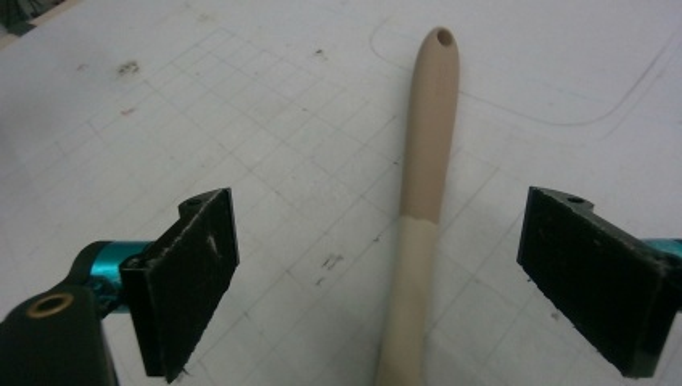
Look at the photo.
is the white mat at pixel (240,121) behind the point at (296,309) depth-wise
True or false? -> true
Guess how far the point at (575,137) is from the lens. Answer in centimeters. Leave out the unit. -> 15.5
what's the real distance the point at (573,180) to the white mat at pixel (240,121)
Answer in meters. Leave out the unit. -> 0.173
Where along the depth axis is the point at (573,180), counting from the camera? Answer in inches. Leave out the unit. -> 5.7
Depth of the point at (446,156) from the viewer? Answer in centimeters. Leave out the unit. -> 16.0
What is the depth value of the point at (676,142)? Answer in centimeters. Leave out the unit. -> 14.4
